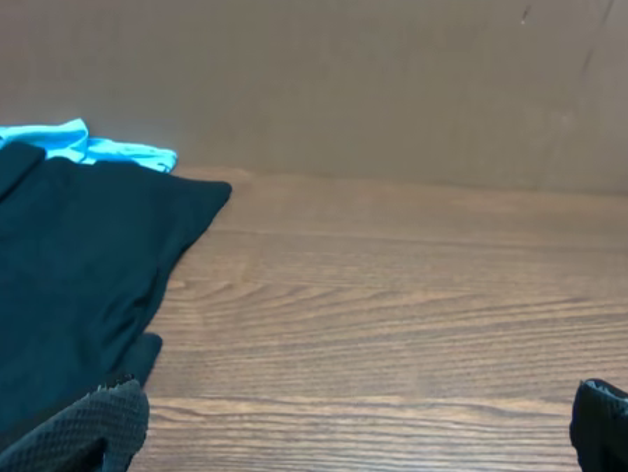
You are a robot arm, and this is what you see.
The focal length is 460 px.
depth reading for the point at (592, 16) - 50cm
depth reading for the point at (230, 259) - 43cm
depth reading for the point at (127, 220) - 45cm
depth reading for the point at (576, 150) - 60cm
